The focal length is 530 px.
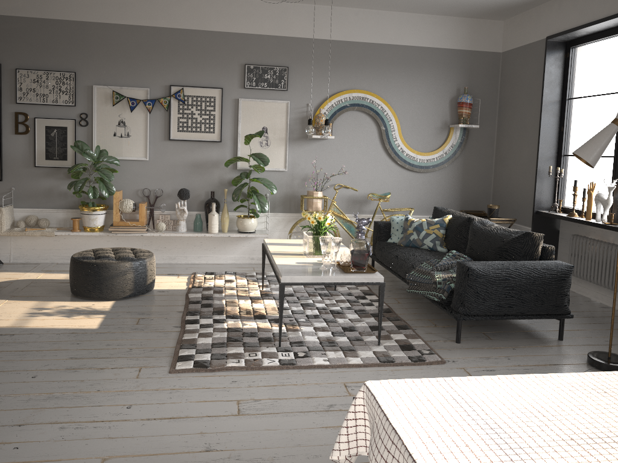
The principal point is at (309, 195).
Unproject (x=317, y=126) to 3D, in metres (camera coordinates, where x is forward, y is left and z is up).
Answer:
(6.09, -0.10, 0.78)

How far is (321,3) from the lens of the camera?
237 inches

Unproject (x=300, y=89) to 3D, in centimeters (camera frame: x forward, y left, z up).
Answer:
(616, 10, 122)

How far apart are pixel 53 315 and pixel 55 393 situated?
4.61ft

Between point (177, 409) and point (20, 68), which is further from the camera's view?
point (20, 68)

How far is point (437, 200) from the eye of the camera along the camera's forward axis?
21.5 feet

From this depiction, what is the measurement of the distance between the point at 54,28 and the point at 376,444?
19.1 feet

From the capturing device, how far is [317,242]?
418 cm

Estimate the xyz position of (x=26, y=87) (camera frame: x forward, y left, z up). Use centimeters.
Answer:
(565, 299, 114)

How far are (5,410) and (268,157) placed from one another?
367 cm

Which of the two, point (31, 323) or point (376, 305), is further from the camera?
point (376, 305)

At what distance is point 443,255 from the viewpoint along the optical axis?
4.97 metres

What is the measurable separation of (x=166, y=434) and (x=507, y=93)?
214 inches

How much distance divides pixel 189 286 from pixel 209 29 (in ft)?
9.29

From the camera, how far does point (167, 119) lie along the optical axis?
594 cm

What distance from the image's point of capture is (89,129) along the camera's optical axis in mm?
5813

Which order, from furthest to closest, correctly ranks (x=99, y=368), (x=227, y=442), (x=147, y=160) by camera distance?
(x=147, y=160) > (x=99, y=368) > (x=227, y=442)

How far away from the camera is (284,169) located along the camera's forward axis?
619 cm

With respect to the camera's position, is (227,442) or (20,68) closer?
(227,442)

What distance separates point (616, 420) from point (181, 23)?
5.66m

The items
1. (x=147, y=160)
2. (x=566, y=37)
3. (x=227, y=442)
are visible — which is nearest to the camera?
(x=227, y=442)

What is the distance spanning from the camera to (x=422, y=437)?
109cm

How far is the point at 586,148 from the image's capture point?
11.3 feet
